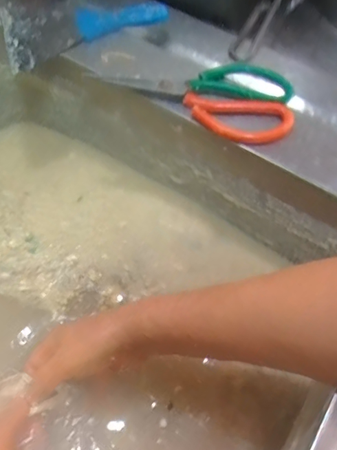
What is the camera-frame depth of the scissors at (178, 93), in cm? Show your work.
Opposite edges: (93, 77), (285, 78)
Physical span across the view ≈ 19.3 cm
Apparent span = √((285 − 93)² + (78 − 77)²) = 192 px
Focal length ≈ 440 px
Distance from the camera = focal length × physical span / apparent span = 440 × 19.3 / 192 = 44.2 cm
